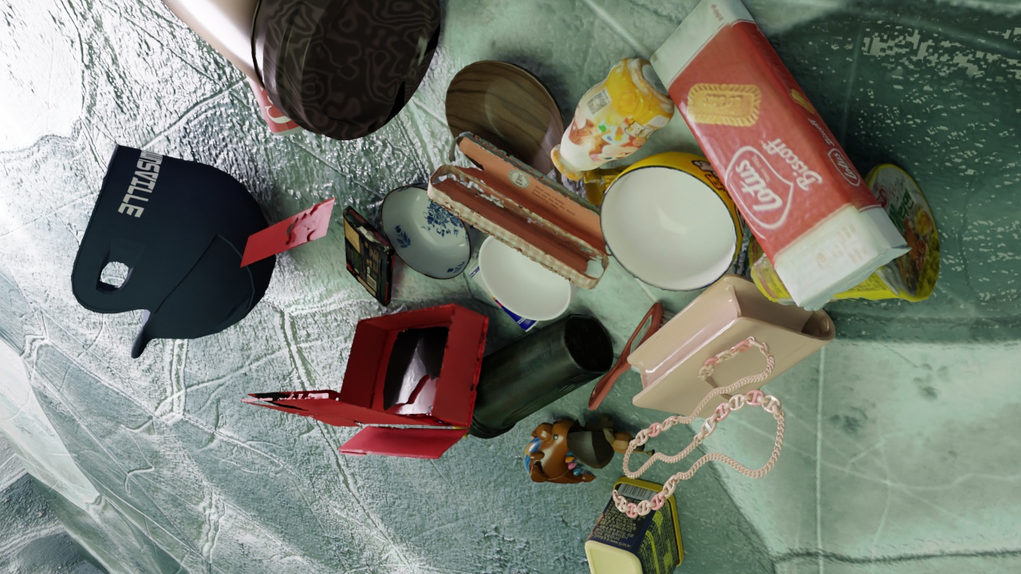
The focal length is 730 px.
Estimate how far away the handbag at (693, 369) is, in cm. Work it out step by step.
Edge pixels: (742, 279), (633, 518)
True size ≈ 22.5 cm
Apparent size = √((742 - 633)² + (518 - 279)²) = 263 px
Depth = focal length · true size / apparent size = 730 · 22.5 / 263 = 62.5 cm
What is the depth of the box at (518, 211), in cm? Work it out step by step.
Edge pixels: (439, 166), (607, 265)
True size ≈ 17.7 cm
Apparent size = √((607 - 439)² + (265 - 166)²) = 195 px
Depth = focal length · true size / apparent size = 730 · 17.7 / 195 = 66.3 cm
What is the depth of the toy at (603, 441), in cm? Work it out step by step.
Edge pixels: (573, 422), (613, 455)
True size ≈ 5.9 cm
Apparent size = √((613 - 573)² + (455 - 422)²) = 52 px
Depth = focal length · true size / apparent size = 730 · 5.9 / 52 = 82.8 cm
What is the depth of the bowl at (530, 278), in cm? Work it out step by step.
Edge pixels: (477, 258), (567, 309)
True size ≈ 10.4 cm
Apparent size = √((567 - 477)² + (309 - 258)²) = 103 px
Depth = focal length · true size / apparent size = 730 · 10.4 / 103 = 73.7 cm
